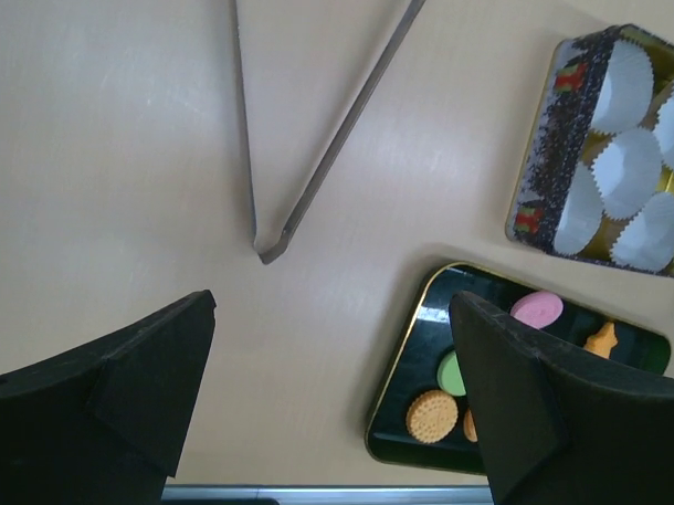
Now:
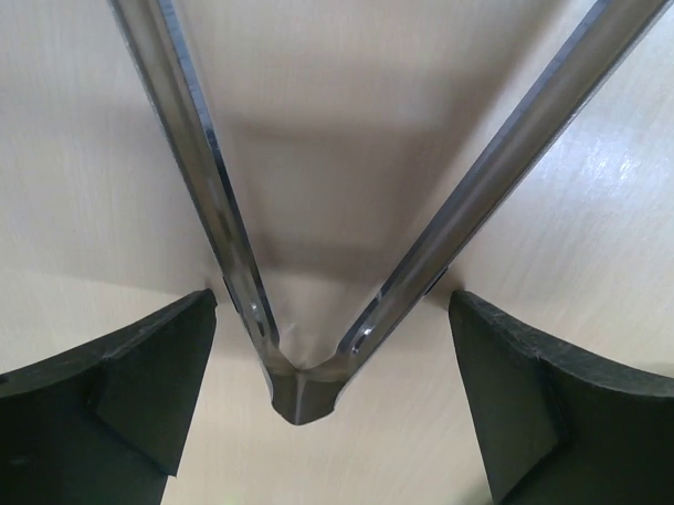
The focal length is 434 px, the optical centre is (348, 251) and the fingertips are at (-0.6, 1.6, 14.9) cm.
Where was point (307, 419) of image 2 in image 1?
[270, 260]
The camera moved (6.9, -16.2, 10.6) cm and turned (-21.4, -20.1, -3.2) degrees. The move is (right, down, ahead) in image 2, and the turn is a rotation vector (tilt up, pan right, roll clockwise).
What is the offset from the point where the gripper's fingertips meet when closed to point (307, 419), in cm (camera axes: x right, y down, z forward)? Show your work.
Same point in image 1: (270, 260)
Lens distortion: small
Without the rotation = (270, 260) rotated by (21.4, 20.1, 3.2) degrees = (430, 89)
Disparity in y = 89 - 419 = -330 px
Pixels from centre = 89 - 251 = -162 px
Depth = (focal length × move down - pixels from centre × move ahead) / disparity = (434 × (-16.2) - (-162) × 10.6) / (-330) = (-7030.8 - (-1717.2)) / (-330) = -5313.6 / (-330) = 16.1 cm
Right of the camera = (x - centre x) × depth / focal length = (307 - 348) × 16.1 / 434 = -1.5 cm
Down from the camera = (y - centre y) × depth / focal length = (419 - 251) × 16.1 / 434 = 6.2 cm
From the fingertips = (right, down, depth) - fingertips = (-1.5, 6.2, 16.1) - (-0.6, 1.6, 14.9) = (-0.9, 4.6, 1.2) cm
Between the fingers? no
